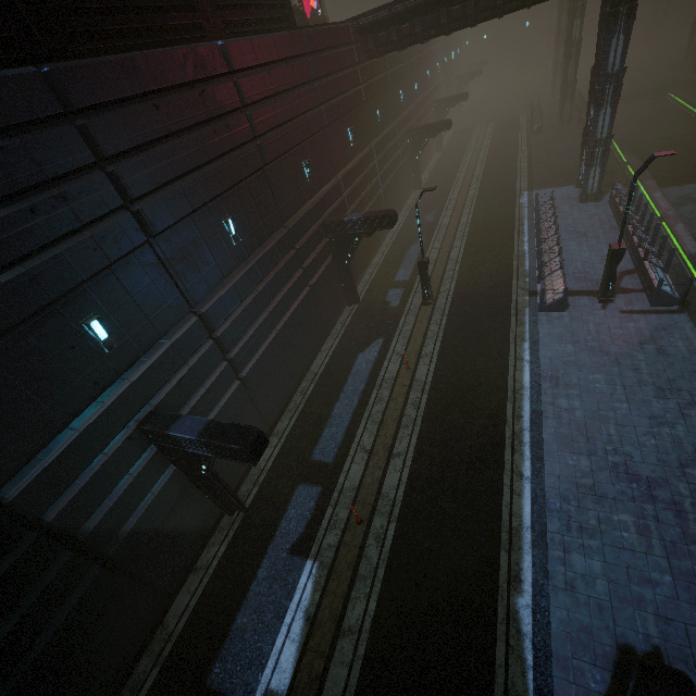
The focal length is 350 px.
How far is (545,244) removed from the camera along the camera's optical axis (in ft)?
61.2

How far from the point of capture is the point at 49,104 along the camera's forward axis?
6949 millimetres

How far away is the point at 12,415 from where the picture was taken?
6785mm

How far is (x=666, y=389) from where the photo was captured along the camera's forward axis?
440 inches

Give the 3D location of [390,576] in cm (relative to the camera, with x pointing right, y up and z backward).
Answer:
(114, -605, -920)

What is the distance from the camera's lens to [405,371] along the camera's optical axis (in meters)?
14.8

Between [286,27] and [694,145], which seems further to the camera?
[694,145]

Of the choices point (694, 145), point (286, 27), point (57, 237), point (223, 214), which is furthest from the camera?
point (694, 145)

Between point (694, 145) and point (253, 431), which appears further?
point (694, 145)

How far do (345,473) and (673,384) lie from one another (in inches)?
436

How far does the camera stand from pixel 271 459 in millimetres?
13102

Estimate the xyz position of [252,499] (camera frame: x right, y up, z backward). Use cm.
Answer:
(-329, -524, -1202)

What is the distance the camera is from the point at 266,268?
523 inches

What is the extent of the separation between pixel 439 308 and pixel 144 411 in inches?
532

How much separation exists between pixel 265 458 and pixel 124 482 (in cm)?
521

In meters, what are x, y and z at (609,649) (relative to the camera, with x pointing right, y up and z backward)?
(5.42, -6.25, -7.21)

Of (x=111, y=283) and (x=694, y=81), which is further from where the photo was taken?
(x=694, y=81)

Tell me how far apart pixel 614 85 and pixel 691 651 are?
2349 cm

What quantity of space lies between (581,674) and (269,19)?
22.3 m

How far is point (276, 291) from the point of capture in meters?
13.9

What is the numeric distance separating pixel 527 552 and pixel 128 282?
12.2m

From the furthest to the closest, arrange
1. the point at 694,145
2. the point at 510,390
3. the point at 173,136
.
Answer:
the point at 694,145, the point at 510,390, the point at 173,136

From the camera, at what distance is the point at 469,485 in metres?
10.5
